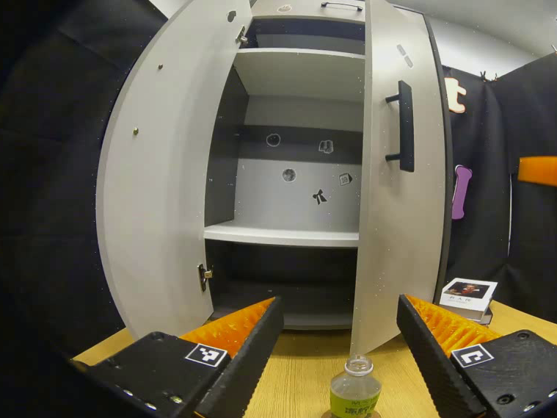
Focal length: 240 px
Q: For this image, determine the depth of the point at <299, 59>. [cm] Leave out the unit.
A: 44.8
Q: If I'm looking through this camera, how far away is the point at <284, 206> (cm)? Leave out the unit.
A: 69.4
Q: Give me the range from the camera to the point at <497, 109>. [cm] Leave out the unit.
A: 84.1
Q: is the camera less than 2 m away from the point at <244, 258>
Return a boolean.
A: true
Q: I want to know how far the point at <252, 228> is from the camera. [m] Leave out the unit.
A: 0.533
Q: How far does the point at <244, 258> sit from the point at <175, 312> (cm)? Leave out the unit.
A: 40.9
